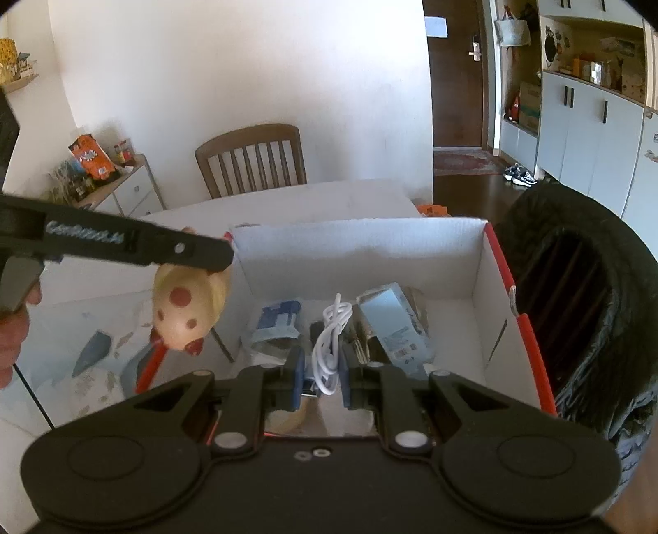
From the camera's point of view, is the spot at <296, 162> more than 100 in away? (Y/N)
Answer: N
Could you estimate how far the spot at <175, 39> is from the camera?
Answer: 83.6 cm
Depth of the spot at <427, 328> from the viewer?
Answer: 31.0 cm
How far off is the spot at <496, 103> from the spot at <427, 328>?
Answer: 292.7 cm
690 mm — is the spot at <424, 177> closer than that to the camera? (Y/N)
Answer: N
